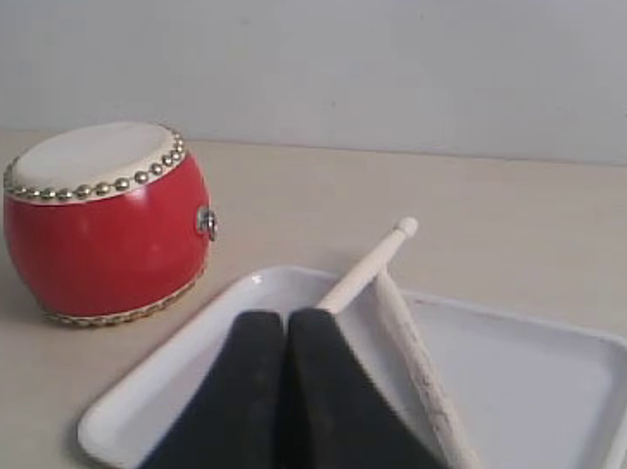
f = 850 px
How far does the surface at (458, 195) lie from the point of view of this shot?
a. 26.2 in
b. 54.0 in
a. 26.2 in
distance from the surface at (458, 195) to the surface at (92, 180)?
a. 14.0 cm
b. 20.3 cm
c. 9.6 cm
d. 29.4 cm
d. 29.4 cm
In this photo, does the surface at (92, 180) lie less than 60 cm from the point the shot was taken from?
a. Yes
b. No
a. Yes
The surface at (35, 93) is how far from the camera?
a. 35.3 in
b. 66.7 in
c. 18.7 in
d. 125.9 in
a. 35.3 in
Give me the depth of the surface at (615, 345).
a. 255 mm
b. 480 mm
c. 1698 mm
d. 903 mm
b. 480 mm
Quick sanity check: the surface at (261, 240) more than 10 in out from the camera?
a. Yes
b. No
a. Yes
